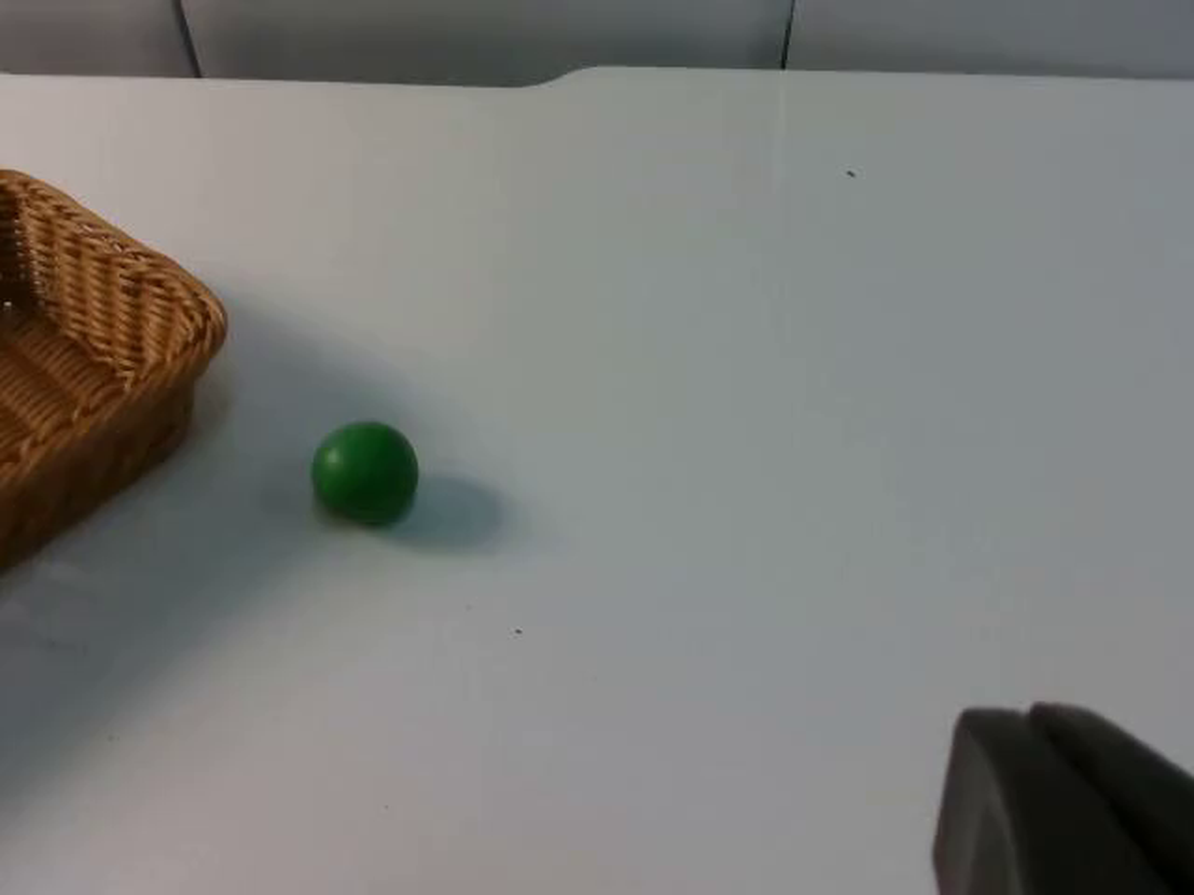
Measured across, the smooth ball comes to 45 mm.
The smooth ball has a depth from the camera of 477 mm.
